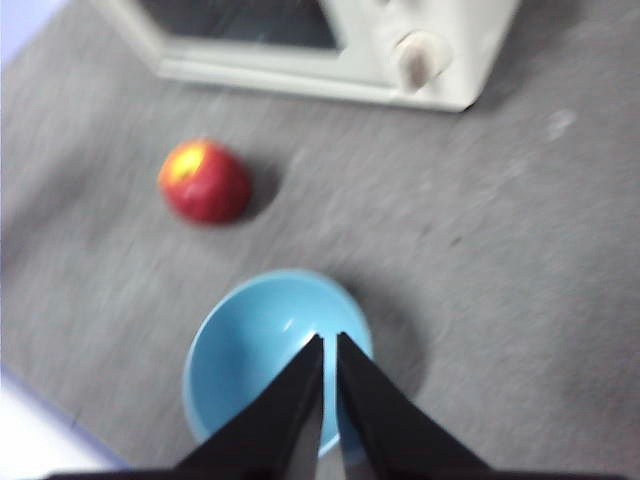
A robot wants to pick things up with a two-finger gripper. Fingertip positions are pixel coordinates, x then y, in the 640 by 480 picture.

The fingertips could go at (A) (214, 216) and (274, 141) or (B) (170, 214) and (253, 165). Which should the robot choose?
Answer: B

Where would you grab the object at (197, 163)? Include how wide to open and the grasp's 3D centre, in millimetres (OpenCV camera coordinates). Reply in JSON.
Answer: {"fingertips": [[171, 225], [250, 155]], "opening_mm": 90, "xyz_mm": [-100, -42, 389]}

